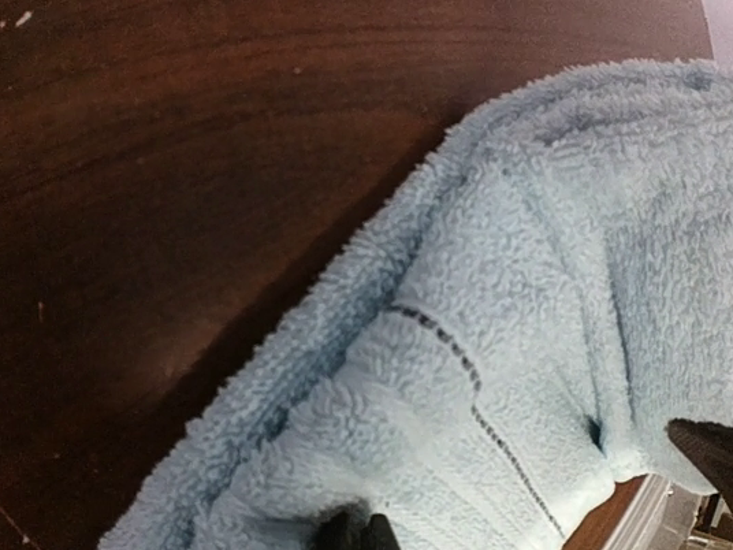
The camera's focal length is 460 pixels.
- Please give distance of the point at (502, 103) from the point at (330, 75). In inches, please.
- 1.8 inches or so.
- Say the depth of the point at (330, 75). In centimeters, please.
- It's 8.5 centimeters away.
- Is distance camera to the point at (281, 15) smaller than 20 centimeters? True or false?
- true
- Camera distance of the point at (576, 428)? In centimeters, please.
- Roughly 12.5 centimeters from the viewpoint.
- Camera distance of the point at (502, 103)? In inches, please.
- Roughly 4.2 inches.
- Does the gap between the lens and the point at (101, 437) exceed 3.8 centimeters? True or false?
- true
